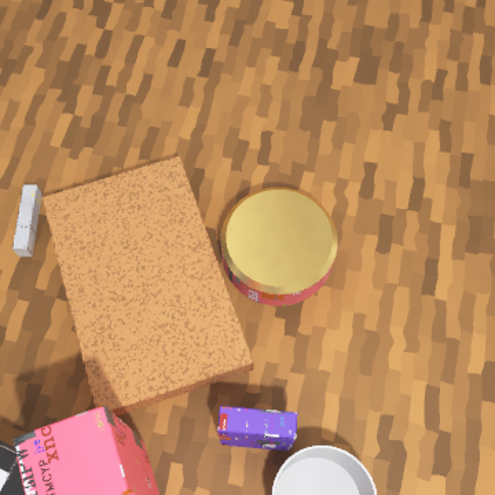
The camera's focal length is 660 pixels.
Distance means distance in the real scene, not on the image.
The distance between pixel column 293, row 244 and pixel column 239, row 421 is 5.5 inches.
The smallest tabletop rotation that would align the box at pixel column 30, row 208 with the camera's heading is 0 degrees.
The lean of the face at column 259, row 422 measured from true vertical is 90 degrees.
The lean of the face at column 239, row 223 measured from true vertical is 90 degrees.
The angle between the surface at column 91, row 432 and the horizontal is 0 degrees.
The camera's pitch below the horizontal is 67 degrees.
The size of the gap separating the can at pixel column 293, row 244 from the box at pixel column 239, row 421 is 3.4 inches.
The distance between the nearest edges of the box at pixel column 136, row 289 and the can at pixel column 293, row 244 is 0.2 inches.
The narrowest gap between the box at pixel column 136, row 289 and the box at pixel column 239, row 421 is 1.1 inches.
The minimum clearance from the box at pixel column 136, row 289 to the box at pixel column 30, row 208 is 0.3 inches.
